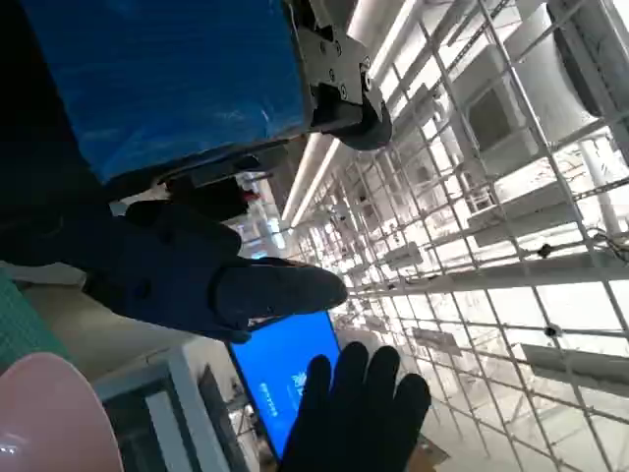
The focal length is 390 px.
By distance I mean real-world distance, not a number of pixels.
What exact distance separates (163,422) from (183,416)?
0.05 metres

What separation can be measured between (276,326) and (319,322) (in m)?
0.13

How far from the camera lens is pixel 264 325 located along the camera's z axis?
43.36 inches

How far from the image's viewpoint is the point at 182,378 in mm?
1006

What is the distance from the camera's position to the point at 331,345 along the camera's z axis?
1.14 metres

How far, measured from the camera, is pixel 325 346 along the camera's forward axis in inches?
44.85

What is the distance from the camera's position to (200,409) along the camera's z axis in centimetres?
100.4

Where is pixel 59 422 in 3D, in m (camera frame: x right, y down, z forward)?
(-0.218, 0.158, 0.327)

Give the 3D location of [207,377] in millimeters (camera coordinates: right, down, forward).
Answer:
(-311, 409, 1133)

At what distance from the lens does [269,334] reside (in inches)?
43.50

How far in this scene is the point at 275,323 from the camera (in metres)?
1.10

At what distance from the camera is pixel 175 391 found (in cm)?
101.1

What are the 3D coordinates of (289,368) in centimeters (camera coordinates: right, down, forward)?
(-7.0, 38.0, 112.9)

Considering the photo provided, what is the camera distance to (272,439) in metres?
1.13
